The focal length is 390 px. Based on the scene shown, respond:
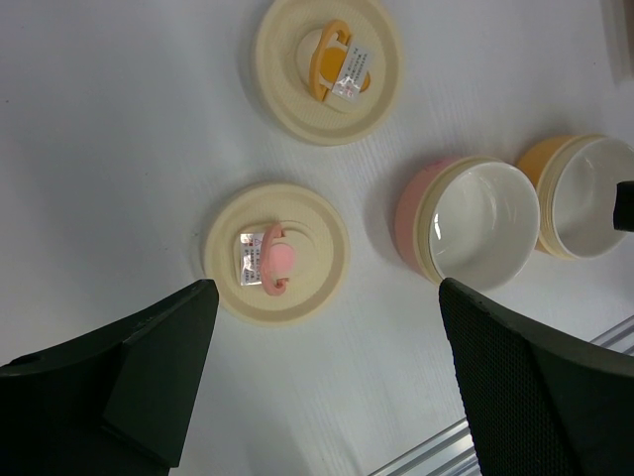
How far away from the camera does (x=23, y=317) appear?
0.27 metres

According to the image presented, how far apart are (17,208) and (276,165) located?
177 mm

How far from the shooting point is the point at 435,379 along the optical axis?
396 mm

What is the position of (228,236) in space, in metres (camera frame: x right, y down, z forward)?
(-0.070, -0.002, 0.289)

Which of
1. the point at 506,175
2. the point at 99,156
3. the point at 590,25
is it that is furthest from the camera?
the point at 590,25

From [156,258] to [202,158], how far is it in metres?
0.08

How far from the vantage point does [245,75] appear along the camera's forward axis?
28.0 centimetres

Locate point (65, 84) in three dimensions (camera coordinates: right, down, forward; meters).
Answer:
(-0.166, -0.100, 0.248)

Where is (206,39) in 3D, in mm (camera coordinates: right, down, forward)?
(-80, -139, 267)

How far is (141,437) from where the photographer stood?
0.298 feet

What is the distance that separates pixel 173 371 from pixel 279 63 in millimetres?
232

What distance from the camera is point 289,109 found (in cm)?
28.5

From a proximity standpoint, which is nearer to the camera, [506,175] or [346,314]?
[506,175]

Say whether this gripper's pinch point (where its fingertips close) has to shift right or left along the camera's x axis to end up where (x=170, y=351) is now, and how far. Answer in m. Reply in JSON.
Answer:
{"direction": "left", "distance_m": 0.043}

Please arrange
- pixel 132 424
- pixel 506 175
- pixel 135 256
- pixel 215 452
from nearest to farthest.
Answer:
pixel 132 424 < pixel 135 256 < pixel 506 175 < pixel 215 452

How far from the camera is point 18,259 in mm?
259

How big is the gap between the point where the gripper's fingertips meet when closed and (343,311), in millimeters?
202

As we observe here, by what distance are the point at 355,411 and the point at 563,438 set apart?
32.8 cm

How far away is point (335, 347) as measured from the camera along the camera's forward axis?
350 mm

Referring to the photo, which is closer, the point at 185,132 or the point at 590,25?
the point at 185,132

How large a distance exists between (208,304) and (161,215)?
16.6 centimetres

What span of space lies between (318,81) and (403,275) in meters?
0.18

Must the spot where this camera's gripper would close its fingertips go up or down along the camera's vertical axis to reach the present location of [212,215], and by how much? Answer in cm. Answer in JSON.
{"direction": "up", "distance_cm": 3.7}

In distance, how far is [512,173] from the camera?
30.8cm

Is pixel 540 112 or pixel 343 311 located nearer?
pixel 343 311

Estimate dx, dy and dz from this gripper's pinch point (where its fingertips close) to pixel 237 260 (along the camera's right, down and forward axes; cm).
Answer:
(-6.5, -0.3, 14.3)

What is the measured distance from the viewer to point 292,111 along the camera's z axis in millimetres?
286
